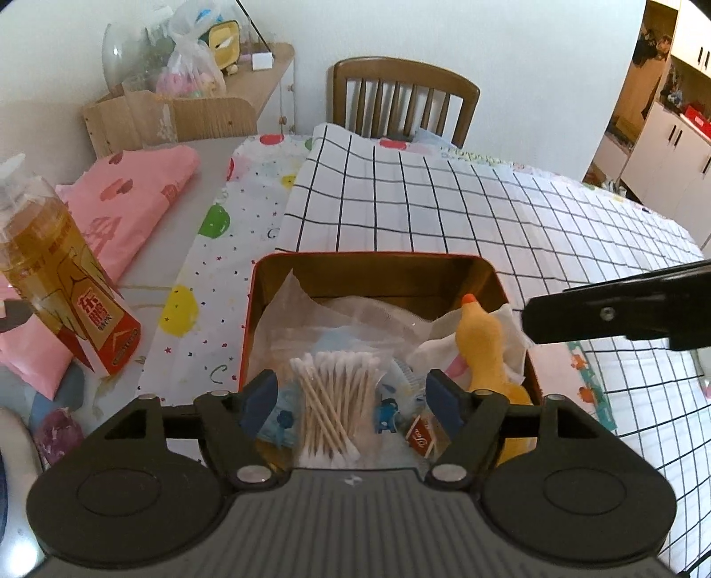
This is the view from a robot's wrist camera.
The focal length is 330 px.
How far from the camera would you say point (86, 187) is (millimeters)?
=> 366
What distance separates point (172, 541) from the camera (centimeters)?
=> 3.5
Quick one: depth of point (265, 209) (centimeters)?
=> 36.3
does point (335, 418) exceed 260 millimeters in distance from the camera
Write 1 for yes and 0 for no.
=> 0
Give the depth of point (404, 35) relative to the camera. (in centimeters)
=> 80.6
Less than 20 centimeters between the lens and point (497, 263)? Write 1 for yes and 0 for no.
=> 0
